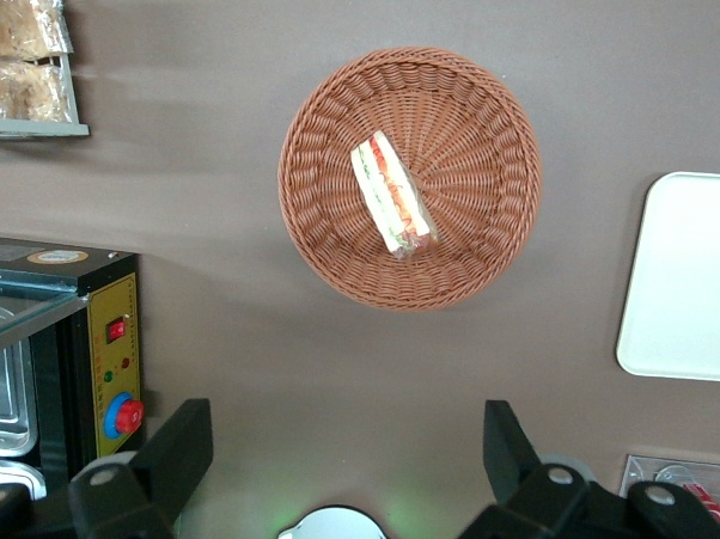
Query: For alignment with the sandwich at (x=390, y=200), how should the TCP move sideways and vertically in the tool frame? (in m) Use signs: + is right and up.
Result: [0.019, 0.059]
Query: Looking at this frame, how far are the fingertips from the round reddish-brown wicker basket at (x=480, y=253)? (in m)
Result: 0.421
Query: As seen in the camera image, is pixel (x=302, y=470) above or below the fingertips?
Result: below
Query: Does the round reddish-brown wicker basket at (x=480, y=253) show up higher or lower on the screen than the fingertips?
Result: higher
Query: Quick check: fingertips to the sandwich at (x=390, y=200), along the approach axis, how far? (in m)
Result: 0.331
